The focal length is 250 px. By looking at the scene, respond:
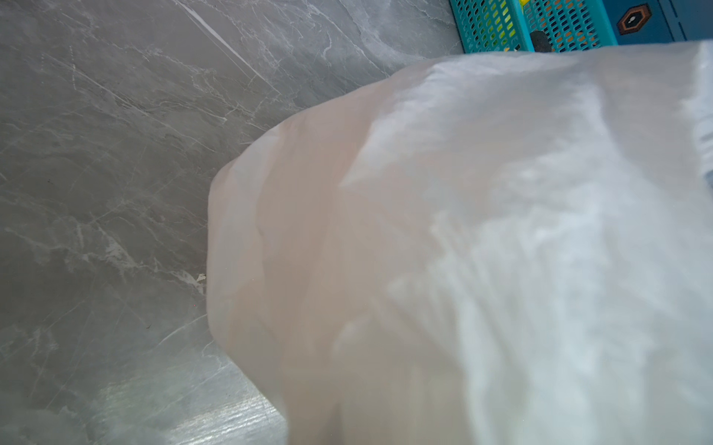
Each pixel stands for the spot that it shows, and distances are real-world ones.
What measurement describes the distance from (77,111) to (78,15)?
0.299ft

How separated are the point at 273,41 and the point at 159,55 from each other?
12.1 cm

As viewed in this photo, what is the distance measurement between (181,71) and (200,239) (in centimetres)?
16.6

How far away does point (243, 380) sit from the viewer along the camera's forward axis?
0.231 metres

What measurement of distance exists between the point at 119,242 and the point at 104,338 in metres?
0.072

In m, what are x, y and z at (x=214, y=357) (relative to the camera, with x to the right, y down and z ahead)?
(-0.121, 0.117, 0.224)

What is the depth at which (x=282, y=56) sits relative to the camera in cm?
30.4

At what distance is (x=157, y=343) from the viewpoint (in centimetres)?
21.1

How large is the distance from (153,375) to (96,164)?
0.577 feet

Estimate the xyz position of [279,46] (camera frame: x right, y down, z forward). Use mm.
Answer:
(-86, -198, 305)

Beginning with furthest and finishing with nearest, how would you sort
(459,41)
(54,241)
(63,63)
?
(459,41) > (63,63) > (54,241)

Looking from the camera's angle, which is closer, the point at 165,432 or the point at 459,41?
the point at 165,432

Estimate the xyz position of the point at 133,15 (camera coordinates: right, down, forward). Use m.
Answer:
(-0.217, -0.191, 0.250)

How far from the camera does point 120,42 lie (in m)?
0.241

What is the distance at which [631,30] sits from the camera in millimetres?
488

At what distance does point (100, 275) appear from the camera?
0.205m

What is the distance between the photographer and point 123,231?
0.216 m

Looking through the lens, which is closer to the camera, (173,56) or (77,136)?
(77,136)

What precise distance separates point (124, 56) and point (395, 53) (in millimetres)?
329

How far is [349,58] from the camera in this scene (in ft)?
1.123

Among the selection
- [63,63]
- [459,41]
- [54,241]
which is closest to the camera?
[54,241]

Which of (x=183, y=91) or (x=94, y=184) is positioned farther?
(x=183, y=91)

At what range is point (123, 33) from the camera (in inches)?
9.59
